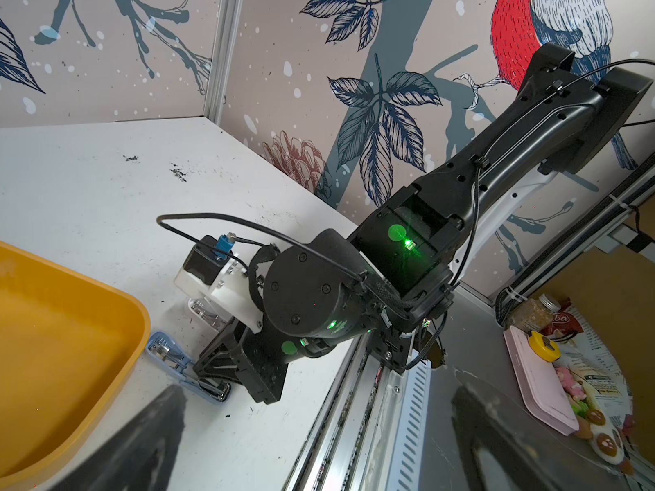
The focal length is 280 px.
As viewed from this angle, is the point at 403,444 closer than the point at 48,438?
No

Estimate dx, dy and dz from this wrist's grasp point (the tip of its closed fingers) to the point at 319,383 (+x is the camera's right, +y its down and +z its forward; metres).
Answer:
(-0.008, 0.133, 0.300)

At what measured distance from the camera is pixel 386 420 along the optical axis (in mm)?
397

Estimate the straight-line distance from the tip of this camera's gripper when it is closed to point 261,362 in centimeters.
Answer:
17.2

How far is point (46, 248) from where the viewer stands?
356mm

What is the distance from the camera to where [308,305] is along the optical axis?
0.578ft

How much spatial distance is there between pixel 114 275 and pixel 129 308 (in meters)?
0.113

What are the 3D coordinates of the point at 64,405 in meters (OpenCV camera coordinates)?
(-0.254, 0.144, 0.259)

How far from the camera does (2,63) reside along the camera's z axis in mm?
449

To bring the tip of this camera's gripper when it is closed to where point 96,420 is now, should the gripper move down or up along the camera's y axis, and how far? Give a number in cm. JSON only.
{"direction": "down", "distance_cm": 8.8}

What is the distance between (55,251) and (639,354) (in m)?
1.112

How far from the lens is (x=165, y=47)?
66.9cm

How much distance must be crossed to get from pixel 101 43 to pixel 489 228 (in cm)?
80.3

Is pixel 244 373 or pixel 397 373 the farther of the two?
pixel 397 373

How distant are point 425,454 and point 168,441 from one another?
40.9cm

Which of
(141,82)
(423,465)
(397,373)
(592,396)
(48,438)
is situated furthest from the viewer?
(141,82)

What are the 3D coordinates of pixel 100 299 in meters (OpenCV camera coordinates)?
(-0.250, 0.055, 0.294)

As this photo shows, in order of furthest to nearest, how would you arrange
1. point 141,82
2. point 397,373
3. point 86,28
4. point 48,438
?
point 141,82 → point 86,28 → point 397,373 → point 48,438

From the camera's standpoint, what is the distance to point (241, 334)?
0.268 meters

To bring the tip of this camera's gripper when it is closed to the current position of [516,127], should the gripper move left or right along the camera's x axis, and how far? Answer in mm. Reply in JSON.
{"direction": "right", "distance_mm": 172}

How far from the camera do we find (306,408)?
0.362 m

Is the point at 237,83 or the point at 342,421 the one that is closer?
the point at 342,421

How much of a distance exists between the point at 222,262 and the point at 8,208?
37.9 cm

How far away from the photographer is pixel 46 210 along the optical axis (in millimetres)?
393

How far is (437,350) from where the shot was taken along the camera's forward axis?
0.543 metres

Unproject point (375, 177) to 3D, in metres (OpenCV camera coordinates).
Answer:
(0.130, -0.174, 0.760)

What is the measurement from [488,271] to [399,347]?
1.362ft
